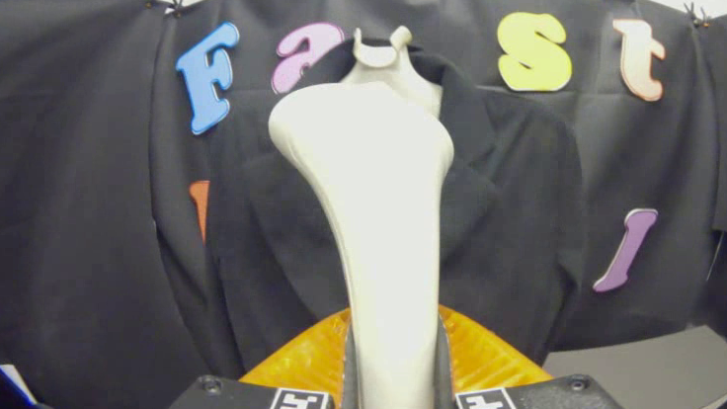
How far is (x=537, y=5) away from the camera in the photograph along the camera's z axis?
11.07 inches

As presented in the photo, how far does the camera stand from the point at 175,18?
40.0 cm

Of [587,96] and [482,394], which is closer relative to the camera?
[482,394]

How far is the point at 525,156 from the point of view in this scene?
209mm

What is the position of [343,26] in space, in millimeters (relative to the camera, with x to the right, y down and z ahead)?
(-33, -260, 357)

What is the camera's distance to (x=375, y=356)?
99mm

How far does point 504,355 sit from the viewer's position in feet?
0.28

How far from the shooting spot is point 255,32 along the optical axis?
38.7 cm

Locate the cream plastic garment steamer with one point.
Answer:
(377, 216)

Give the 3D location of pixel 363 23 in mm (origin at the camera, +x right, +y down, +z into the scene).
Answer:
(-6, -262, 350)

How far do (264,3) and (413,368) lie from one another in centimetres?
51.3

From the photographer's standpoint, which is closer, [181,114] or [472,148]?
[472,148]

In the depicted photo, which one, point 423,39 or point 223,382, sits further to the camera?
point 423,39

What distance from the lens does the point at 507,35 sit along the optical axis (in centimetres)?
30.5

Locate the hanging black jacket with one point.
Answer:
(520,216)

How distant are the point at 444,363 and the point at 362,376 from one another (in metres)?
0.03

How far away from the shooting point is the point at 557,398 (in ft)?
0.18

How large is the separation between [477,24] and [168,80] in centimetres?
47.8

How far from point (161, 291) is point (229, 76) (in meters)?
0.39
